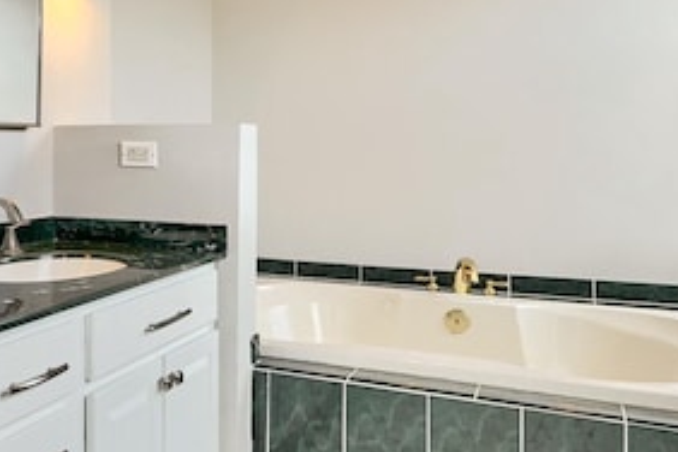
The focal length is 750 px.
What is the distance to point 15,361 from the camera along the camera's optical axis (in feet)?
4.27

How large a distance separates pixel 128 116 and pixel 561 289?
73.5 inches

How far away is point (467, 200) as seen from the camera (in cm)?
334

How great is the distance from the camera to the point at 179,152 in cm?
217

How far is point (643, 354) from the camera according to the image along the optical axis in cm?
292

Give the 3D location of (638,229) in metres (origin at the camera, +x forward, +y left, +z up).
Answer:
(3.19, -1.12, 0.00)

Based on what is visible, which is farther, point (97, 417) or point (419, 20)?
point (419, 20)

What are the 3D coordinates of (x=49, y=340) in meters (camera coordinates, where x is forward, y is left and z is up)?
(1.40, 0.56, -0.22)

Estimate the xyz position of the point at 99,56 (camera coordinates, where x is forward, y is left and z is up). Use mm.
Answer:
(2455, 827, 586)

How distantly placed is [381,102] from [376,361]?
4.80 feet

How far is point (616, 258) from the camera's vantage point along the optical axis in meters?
3.21

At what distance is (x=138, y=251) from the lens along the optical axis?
2.14 meters

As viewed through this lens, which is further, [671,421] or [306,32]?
[306,32]

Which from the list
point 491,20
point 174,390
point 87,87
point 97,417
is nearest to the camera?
point 97,417

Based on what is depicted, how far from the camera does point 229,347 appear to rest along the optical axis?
221 centimetres

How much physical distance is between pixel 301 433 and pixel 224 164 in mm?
821

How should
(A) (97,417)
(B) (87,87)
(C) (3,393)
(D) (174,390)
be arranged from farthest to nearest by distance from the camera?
(B) (87,87), (D) (174,390), (A) (97,417), (C) (3,393)

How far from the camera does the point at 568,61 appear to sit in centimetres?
320

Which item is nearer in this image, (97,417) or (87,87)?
(97,417)

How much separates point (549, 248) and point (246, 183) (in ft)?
5.09

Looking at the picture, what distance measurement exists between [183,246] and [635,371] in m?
1.69

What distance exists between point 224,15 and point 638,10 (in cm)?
175

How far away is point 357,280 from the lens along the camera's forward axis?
3450mm
